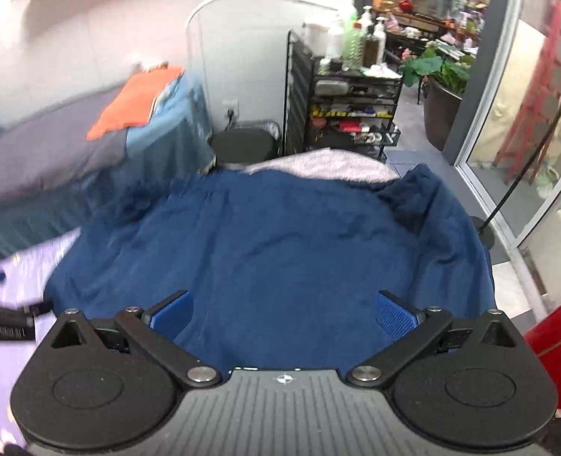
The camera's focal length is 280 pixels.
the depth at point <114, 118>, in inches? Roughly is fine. 29 in.
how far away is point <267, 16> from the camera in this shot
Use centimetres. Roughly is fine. 95 cm.
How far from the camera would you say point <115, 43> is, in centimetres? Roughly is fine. 90 cm.
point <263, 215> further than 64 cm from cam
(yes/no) No.
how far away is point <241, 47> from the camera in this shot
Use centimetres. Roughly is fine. 105 cm.
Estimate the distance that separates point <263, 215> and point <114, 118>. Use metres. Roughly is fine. 0.77 m.
